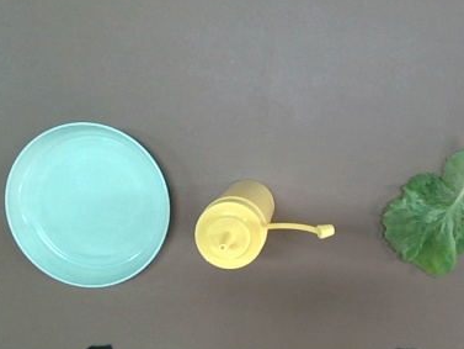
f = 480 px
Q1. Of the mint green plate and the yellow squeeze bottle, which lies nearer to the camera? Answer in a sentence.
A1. Looking at the mint green plate and the yellow squeeze bottle, what sits nearer the lens is the yellow squeeze bottle.

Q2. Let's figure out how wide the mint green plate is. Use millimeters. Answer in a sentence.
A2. Measured across, the mint green plate comes to 196 mm.

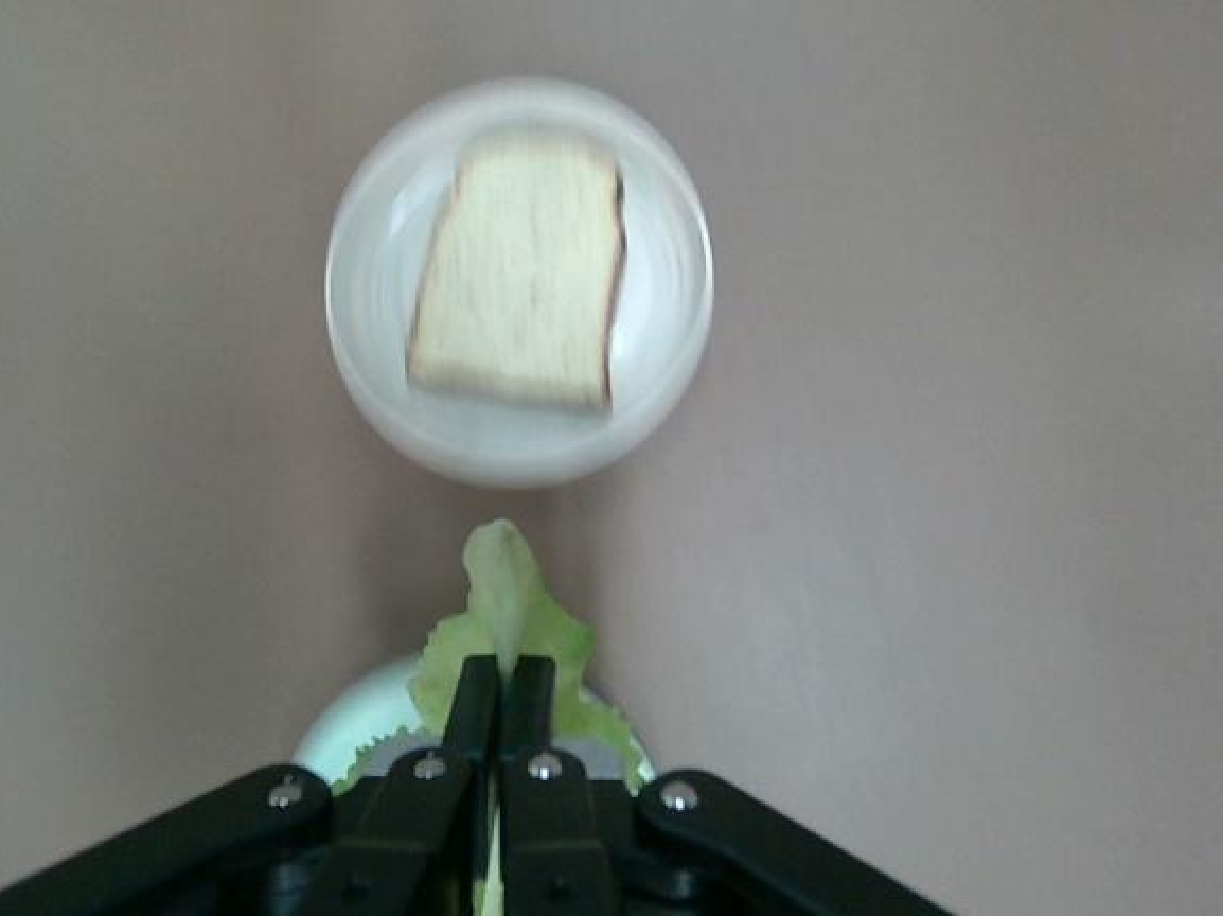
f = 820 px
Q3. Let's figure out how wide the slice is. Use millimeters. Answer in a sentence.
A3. Measured across, the slice comes to 100 mm.

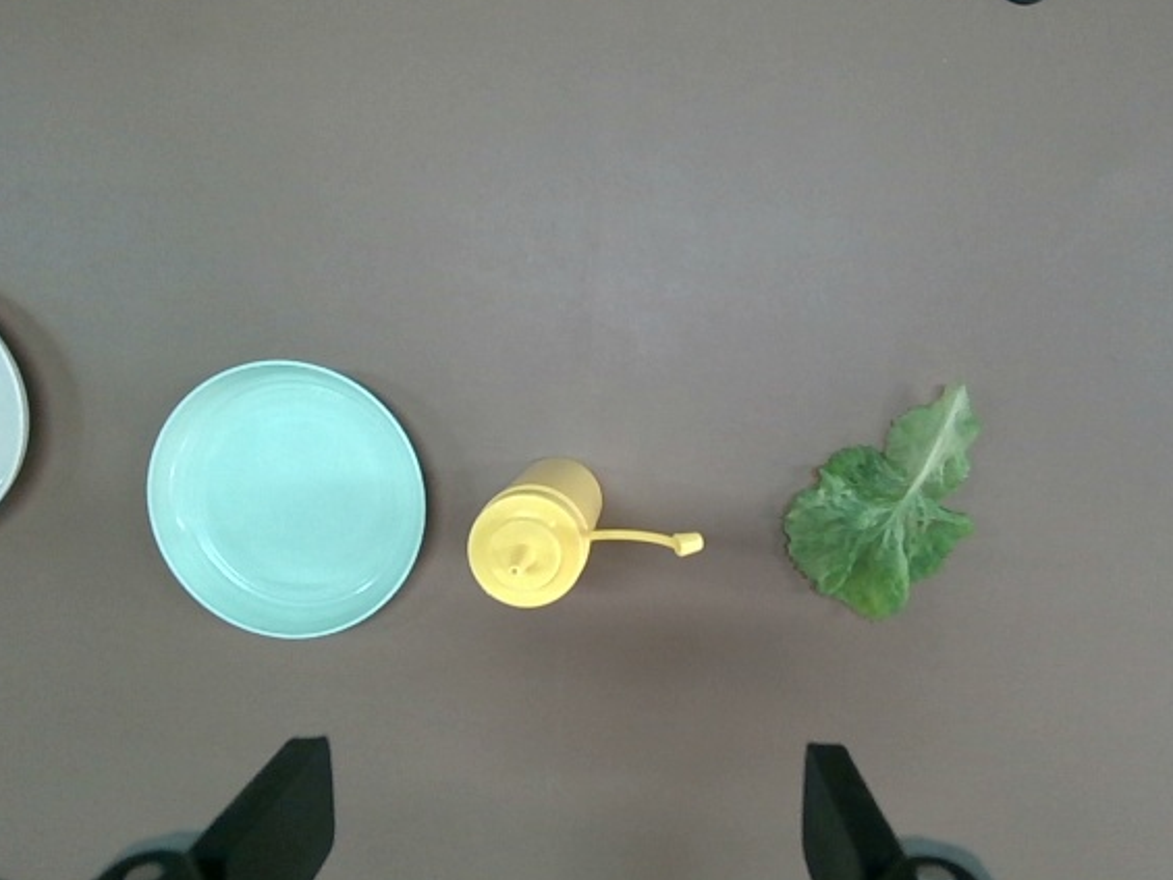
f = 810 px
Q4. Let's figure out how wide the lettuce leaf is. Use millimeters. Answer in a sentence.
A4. Measured across, the lettuce leaf comes to 103 mm.

